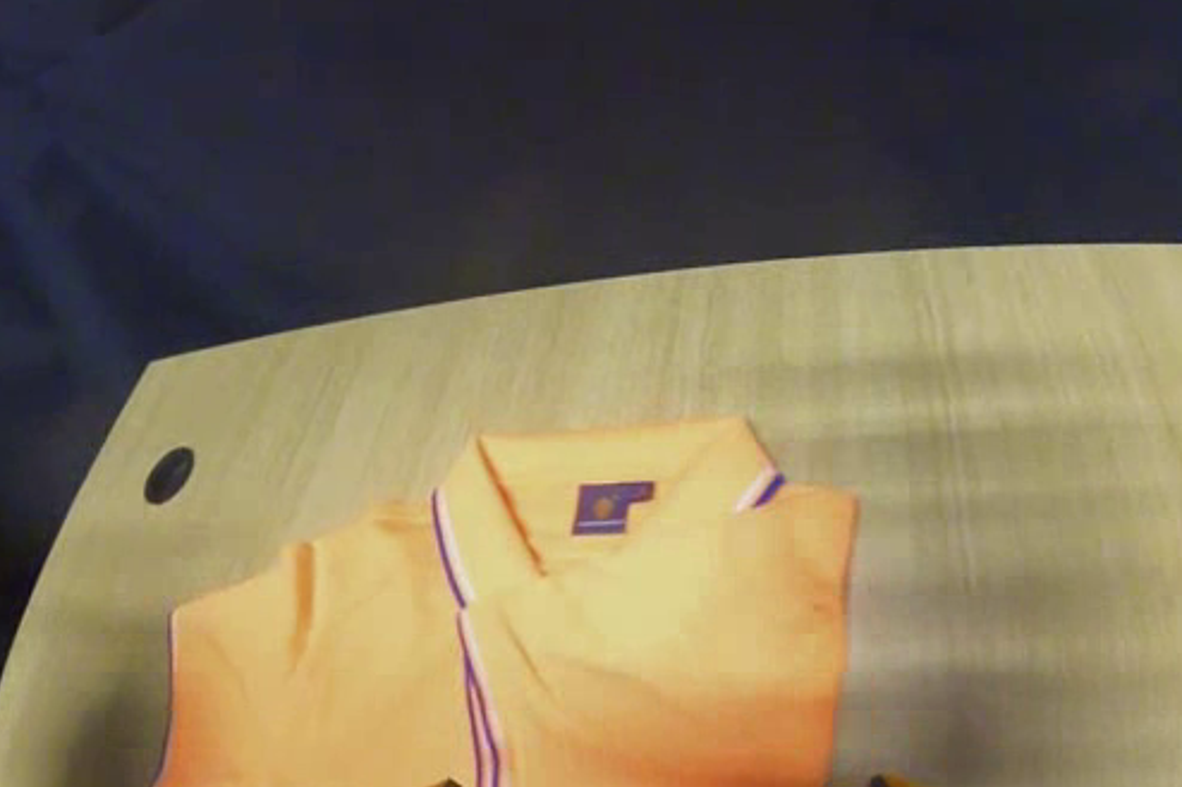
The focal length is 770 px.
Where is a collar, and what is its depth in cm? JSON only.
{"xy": [508, 501], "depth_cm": 38.9}
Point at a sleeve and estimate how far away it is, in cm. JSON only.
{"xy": [242, 625], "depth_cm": 39.4}
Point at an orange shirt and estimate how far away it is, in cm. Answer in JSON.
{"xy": [551, 637], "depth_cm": 33.2}
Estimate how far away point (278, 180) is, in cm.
39.9
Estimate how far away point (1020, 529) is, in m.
0.304
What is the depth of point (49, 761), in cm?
38.3
